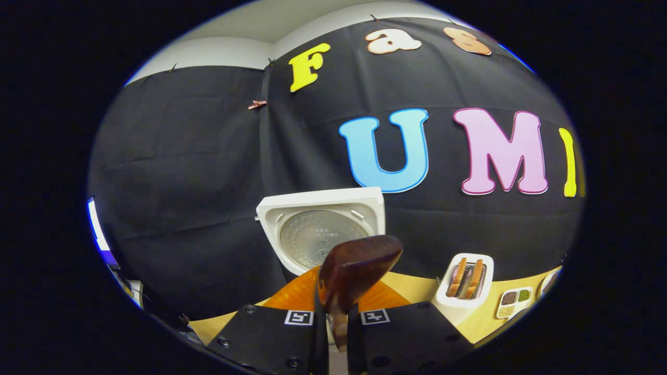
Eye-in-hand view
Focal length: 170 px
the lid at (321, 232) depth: 12 inches
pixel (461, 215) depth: 17 inches
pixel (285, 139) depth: 29 inches
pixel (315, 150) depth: 27 inches
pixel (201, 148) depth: 24 inches
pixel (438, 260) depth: 19 inches
